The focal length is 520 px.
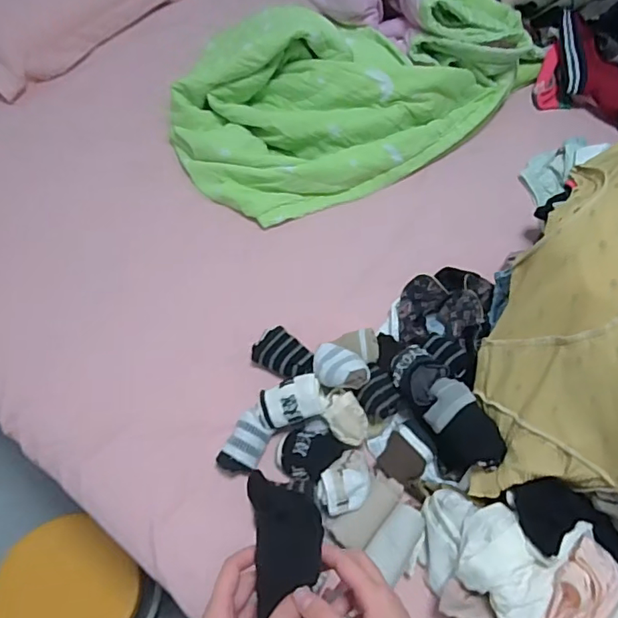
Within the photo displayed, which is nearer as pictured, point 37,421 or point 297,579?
point 297,579

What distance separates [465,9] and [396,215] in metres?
0.400

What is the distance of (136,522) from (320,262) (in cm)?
47.3

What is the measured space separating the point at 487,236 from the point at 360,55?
0.420m

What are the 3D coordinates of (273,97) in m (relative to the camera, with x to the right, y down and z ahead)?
(-0.070, -0.426, 1.039)

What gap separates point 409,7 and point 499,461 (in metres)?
0.818

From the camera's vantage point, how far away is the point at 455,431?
0.681 m

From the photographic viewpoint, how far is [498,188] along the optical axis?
0.979 meters

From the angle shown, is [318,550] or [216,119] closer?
[318,550]

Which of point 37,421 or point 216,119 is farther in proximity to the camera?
point 216,119

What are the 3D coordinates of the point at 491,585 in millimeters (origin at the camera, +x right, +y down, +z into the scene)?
(200, 301, 580)

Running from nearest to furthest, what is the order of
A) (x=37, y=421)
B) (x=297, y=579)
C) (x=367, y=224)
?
(x=297, y=579), (x=37, y=421), (x=367, y=224)

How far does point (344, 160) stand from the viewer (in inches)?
37.70

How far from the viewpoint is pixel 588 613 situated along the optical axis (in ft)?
1.825

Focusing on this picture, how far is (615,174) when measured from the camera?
25.71 inches

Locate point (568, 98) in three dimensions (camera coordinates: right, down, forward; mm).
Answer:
(563, -456, 1089)

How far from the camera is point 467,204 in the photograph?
0.959m

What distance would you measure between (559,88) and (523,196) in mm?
316

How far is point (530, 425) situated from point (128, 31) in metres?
1.144

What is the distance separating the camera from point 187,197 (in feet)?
3.113

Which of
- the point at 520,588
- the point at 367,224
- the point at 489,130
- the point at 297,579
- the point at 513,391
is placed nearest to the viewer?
the point at 297,579

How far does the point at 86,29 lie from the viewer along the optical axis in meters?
1.146

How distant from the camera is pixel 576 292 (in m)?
0.595
